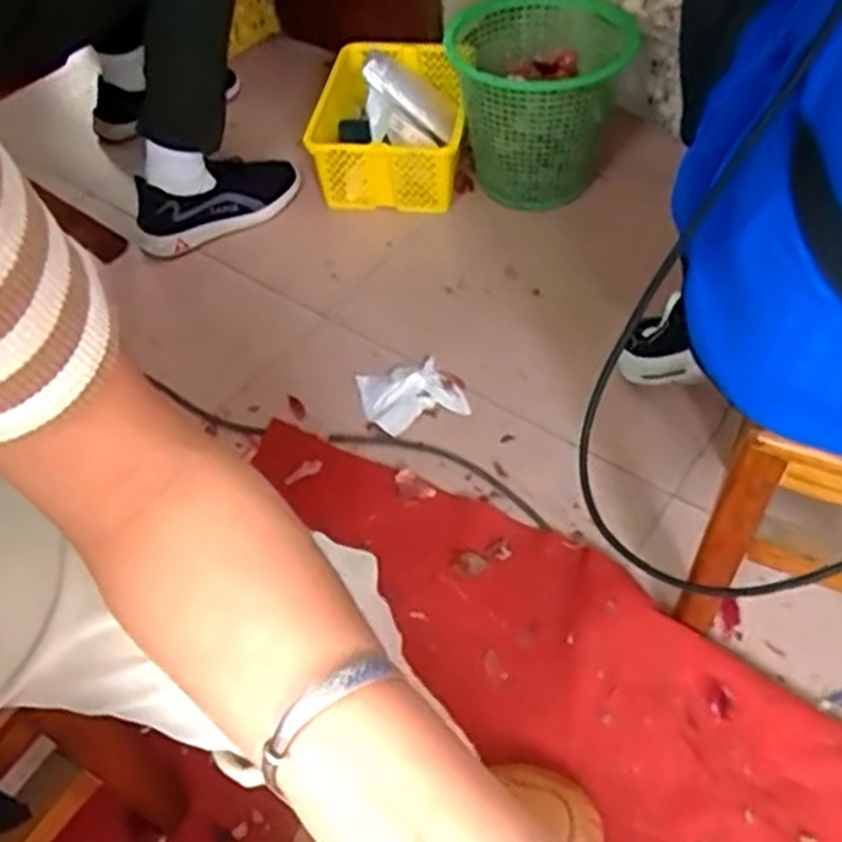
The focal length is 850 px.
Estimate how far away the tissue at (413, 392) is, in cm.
100.6
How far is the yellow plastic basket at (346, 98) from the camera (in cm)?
126.9
